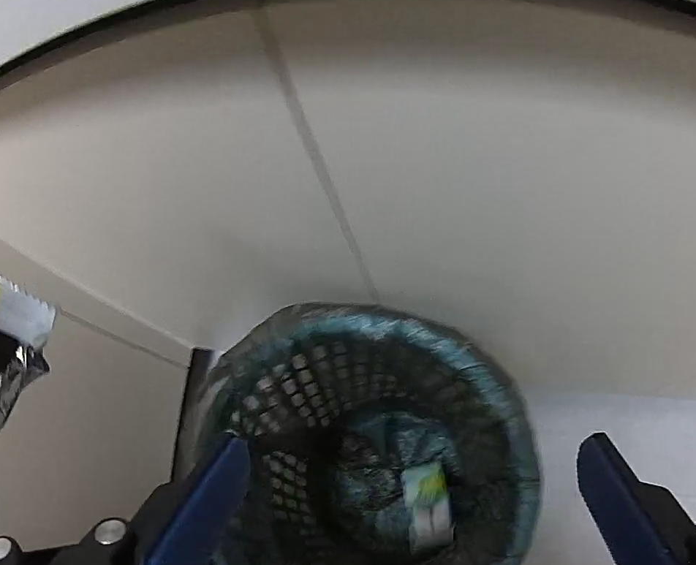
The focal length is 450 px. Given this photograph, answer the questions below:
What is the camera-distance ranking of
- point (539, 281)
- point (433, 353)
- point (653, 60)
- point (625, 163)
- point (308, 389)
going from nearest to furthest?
point (653, 60), point (625, 163), point (539, 281), point (433, 353), point (308, 389)

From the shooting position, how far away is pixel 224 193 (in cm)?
25.5

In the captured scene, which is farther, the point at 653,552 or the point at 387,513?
the point at 387,513

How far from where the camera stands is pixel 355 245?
0.29 metres

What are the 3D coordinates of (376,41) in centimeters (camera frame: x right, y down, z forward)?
(0.7, -8.0, 13.5)

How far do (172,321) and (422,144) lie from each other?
56.0cm

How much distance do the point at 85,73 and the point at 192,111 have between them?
2.26 inches

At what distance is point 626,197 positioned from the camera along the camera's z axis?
0.17 m

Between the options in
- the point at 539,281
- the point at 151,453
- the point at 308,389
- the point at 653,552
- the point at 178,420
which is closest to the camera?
the point at 653,552

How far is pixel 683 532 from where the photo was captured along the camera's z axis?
2.27 inches

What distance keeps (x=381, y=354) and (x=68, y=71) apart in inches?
12.32

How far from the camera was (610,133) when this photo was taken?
0.14 meters

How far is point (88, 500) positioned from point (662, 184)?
795mm

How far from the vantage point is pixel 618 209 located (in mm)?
183

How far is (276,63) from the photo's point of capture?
0.15 m

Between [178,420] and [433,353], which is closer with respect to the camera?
[433,353]

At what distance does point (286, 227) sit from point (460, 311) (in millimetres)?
163

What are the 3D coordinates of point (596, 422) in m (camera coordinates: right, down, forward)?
(0.461, 0.260, 0.720)

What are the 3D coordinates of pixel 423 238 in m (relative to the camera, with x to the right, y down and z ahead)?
(0.044, -0.026, 0.261)

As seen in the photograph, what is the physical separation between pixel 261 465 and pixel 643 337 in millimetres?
368

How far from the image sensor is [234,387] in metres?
0.36

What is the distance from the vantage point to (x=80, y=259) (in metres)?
0.43

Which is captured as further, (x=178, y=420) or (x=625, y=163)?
(x=178, y=420)
